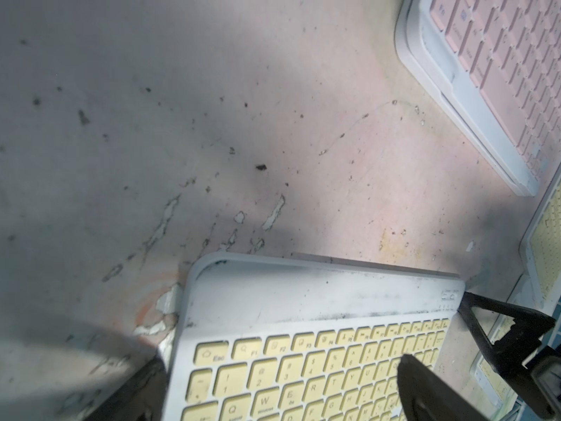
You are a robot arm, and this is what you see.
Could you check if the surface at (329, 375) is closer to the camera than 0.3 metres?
yes
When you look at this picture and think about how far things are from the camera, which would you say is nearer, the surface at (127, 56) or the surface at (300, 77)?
the surface at (127, 56)
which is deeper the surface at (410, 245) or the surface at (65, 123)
the surface at (410, 245)
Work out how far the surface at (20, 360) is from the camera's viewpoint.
~0.069 metres
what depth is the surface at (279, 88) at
~0.094 metres
